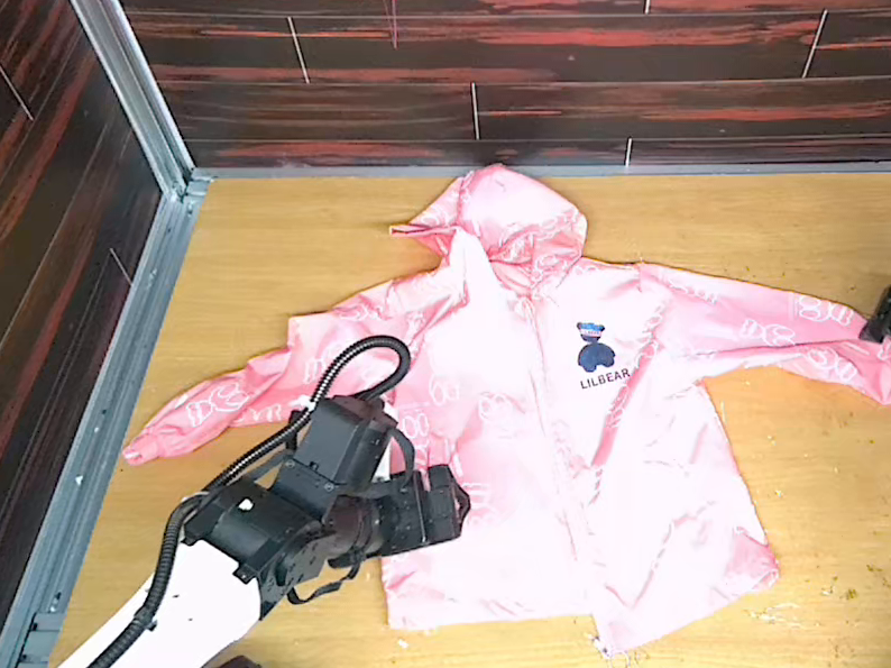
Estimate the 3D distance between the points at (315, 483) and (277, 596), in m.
0.08
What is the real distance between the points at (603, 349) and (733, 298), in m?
0.19
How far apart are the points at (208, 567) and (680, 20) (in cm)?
80.9
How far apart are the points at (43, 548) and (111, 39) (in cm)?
61.4
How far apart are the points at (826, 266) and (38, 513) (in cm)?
101.6
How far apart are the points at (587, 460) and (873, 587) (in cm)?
32.3
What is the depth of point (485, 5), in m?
1.02
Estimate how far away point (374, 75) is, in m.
1.11
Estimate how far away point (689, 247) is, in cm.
113.6
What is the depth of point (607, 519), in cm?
89.1
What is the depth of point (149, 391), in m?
1.00
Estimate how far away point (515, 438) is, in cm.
94.8
